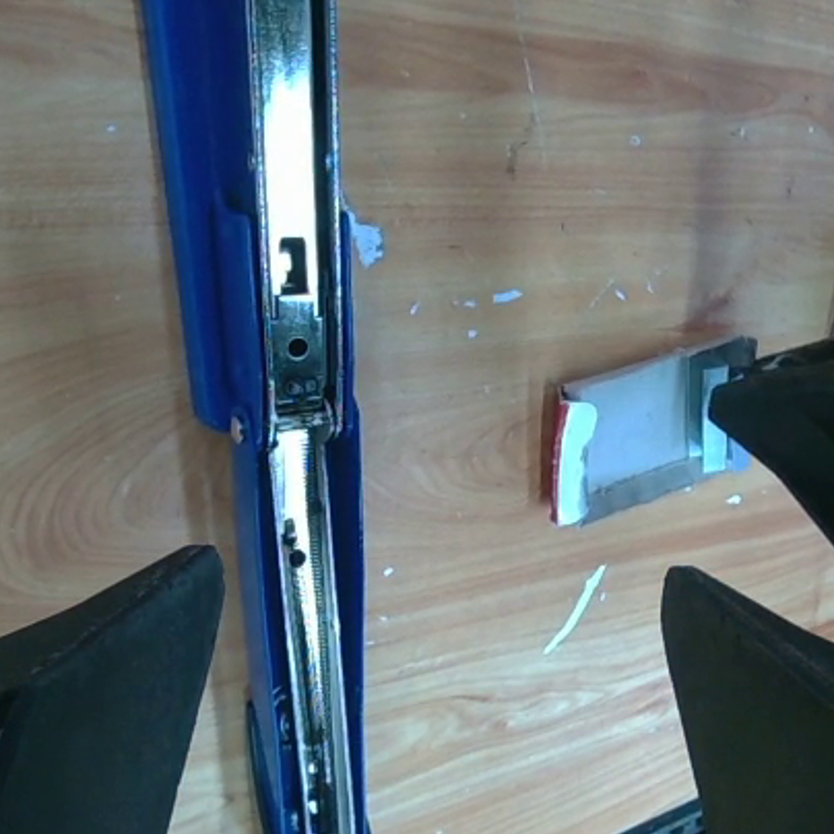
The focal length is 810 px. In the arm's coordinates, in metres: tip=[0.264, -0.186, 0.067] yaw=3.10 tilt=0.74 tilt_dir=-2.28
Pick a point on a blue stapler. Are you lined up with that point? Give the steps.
Blue stapler: pixel (244, 46)
Spot straight below the gripper: (365, 519)
Error right in the picture ≈ -0.024 m
Error up in the picture ≈ 0.090 m
Picture right, in the arm's axes = (cos(yaw), sin(yaw)) = (cos(3.10), sin(3.10)) = (-0.999, 0.042)
Picture up, in the arm's axes = (-sin(yaw), cos(yaw)) = (-0.042, -0.999)
Move = error right × picture right + error up × picture up = -0.024 × (-0.999, 0.042) + 0.090 × (-0.042, -0.999) = (0.020, -0.091) m
New position = tip + move = (0.264, -0.186) + (0.020, -0.091) = (0.284, -0.277) m
Distance to move = √(0.020² + (-0.091)²) = 0.093 m
Lined up (within 0.02 m)? 0.093 ≥ 0.02, so no
